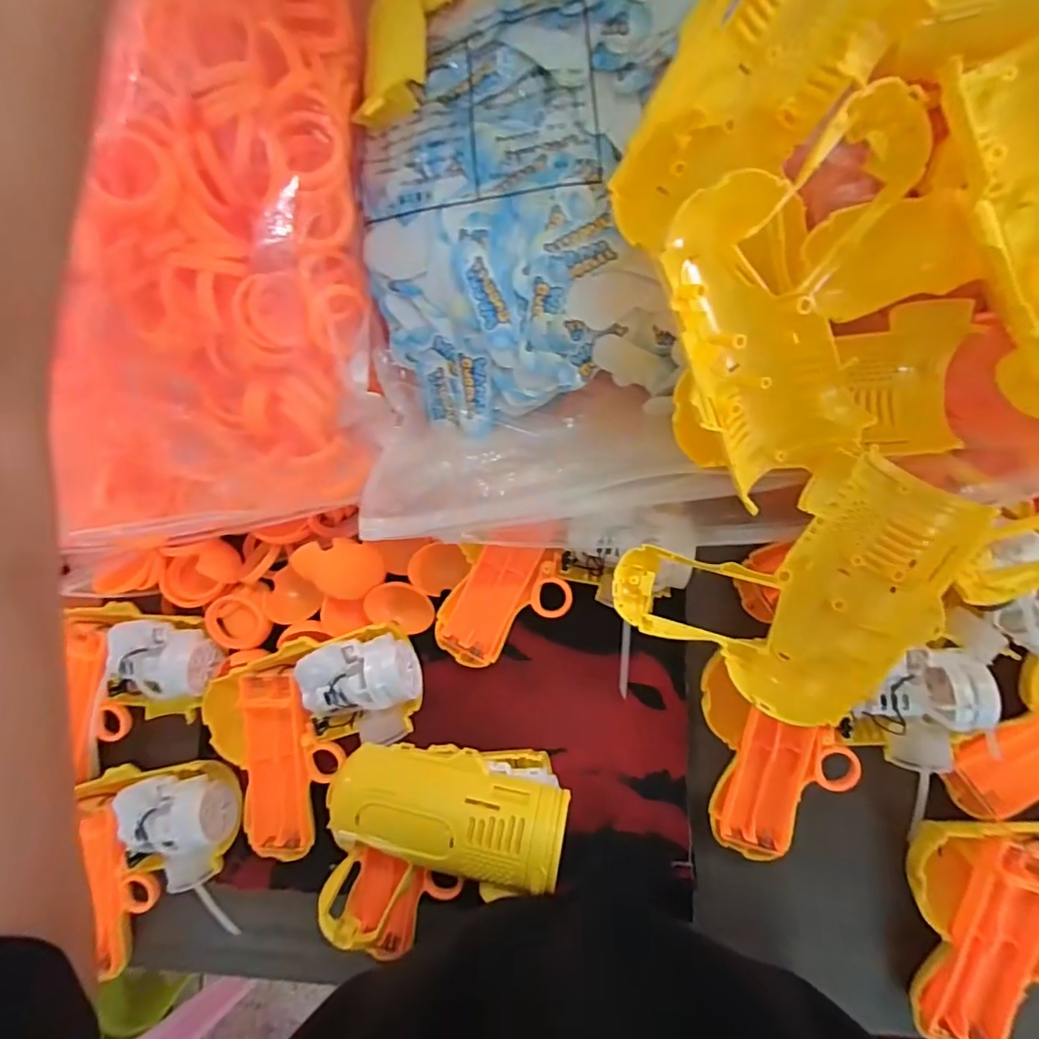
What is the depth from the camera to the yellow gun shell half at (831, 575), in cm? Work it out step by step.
Opposite edges: (633, 550), (865, 702)
True size parallel to the image plane ≈ 13.6 cm
Size in pixels = √((865 − 633)² + (702 − 550)²) = 277 px
Focal length ≈ 580 px
Depth = focal length × true size / size in pixels = 580 × 13.6 / 277 = 28.5 cm
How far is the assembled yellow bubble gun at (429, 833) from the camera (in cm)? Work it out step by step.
Opposite edges: (328, 827), (566, 827)
True size parallel to the image plane ≈ 13.6 cm
Size in pixels = 566 − 328 = 238 px
Depth = focal length × true size / size in pixels = 580 × 13.6 / 238 = 33.1 cm
